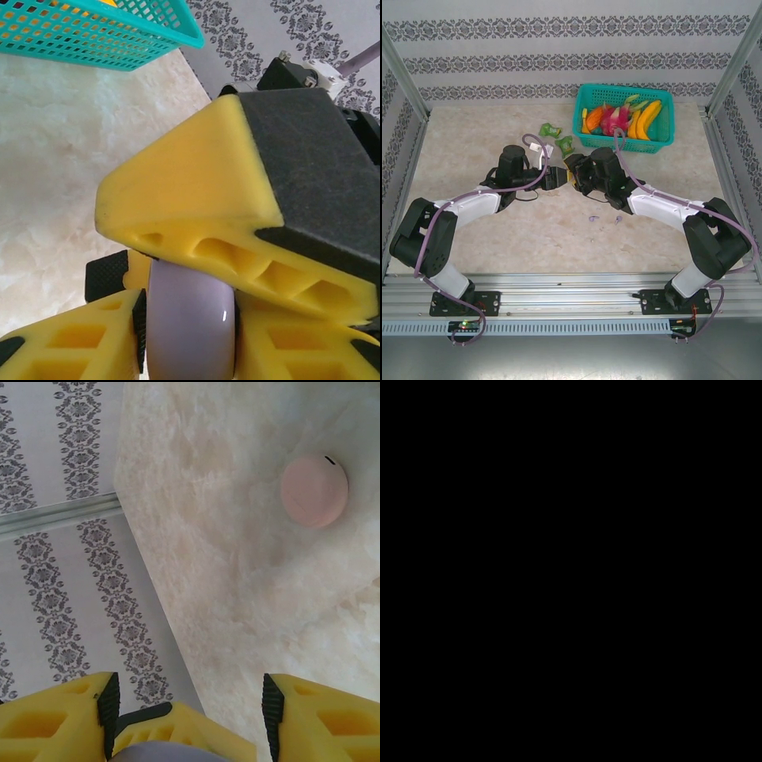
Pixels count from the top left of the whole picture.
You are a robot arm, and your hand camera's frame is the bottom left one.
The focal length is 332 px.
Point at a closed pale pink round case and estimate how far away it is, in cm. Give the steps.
Pixel: (313, 491)
Edge pixels: (314, 454), (314, 527)
Apparent size = 527 - 454 = 73 px
Actual size ~ 4.7 cm
Depth = focal length * actual size / apparent size = 332 * 4.7 / 73 = 21.4 cm
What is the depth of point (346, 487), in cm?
20.4
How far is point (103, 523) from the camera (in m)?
0.78
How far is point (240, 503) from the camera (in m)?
0.32
